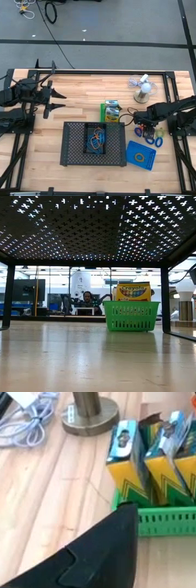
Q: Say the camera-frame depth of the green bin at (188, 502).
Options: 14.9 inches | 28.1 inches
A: 14.9 inches
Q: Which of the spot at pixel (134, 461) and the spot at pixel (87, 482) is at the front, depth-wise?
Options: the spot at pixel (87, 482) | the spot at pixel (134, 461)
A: the spot at pixel (134, 461)
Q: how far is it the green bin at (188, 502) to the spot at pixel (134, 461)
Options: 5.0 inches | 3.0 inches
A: 3.0 inches
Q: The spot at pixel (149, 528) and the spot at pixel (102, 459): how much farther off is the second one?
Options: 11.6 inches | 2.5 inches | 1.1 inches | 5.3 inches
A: 5.3 inches
